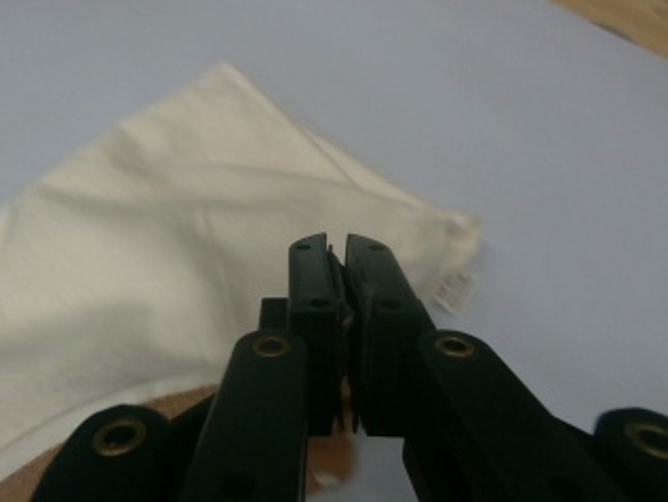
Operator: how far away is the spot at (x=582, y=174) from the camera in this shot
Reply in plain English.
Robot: The camera is 8.1 in from the spot at (x=582, y=174).
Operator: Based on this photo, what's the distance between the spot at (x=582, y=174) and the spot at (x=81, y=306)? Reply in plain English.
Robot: I'd say 8.1 in.
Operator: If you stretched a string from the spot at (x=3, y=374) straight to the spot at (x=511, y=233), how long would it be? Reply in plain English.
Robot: Roughly 7.0 in in a straight line.
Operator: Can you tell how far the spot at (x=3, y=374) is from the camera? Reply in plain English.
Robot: 4.4 in from the camera.
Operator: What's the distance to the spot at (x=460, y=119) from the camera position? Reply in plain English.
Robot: Somewhere near 8.3 in.
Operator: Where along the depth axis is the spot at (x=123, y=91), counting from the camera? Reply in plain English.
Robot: 7.6 in or so.
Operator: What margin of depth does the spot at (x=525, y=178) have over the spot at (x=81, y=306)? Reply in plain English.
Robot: It's 2.6 in farther away.
